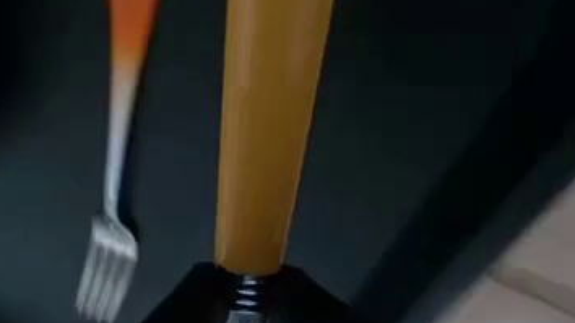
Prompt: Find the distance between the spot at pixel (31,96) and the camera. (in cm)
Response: Approximately 18.9cm.

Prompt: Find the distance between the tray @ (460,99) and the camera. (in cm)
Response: Approximately 15.1cm.

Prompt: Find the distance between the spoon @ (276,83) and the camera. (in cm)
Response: Approximately 7.6cm.

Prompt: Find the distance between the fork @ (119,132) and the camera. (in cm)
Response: Approximately 18.6cm.

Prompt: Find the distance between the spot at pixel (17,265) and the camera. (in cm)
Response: Approximately 26.0cm.

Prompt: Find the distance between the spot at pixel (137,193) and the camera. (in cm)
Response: Approximately 20.5cm.

